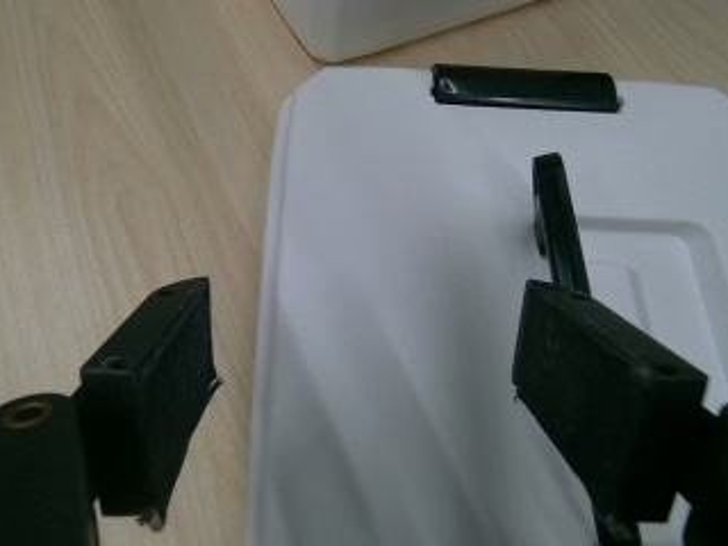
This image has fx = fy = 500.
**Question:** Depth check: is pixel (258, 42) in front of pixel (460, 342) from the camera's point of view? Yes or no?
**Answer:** no

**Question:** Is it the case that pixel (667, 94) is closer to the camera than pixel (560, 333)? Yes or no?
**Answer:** no

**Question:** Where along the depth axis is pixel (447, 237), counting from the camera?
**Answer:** I'd say 0.161 meters.

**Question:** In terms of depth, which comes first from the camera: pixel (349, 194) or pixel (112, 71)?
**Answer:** Should be pixel (349, 194).

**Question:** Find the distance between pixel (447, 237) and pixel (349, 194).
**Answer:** Somewhere around 0.034 meters.

